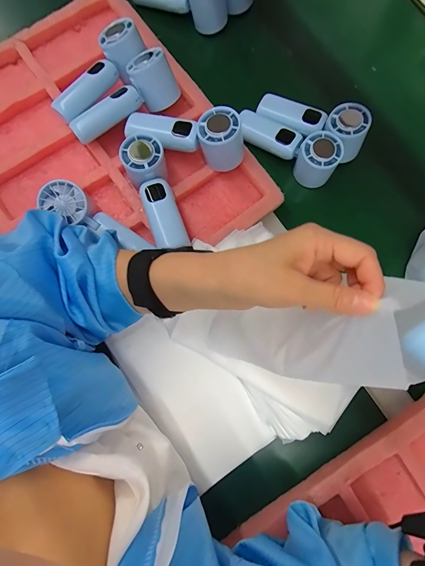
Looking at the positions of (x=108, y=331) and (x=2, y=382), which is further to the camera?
(x=108, y=331)

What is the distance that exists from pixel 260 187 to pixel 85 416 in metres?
0.328

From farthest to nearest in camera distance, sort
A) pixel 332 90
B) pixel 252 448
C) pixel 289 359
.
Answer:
pixel 332 90 → pixel 252 448 → pixel 289 359

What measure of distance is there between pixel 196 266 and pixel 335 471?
297 mm

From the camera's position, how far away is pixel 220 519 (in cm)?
36.8

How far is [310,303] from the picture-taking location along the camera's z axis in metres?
0.218

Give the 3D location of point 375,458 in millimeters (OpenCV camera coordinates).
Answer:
(187, 200, 350)

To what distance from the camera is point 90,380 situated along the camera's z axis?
0.265 m

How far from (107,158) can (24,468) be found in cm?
35.8

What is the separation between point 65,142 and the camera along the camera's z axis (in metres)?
0.417

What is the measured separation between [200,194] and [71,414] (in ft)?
0.990

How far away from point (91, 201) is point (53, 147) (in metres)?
0.087

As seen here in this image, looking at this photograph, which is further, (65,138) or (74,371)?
(65,138)

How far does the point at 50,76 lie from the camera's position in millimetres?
422

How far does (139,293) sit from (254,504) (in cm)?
30.2

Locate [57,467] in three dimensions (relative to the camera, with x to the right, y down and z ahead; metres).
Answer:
(-0.106, 0.126, 0.210)

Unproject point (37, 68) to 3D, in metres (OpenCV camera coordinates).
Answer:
(-0.242, -0.298, 0.425)

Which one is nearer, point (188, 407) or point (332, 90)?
point (188, 407)

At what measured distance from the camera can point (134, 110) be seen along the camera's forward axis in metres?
0.396

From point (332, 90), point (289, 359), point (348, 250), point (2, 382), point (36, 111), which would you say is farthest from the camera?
point (332, 90)

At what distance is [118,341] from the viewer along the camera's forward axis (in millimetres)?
395

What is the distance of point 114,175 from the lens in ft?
1.323

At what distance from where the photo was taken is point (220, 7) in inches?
17.28
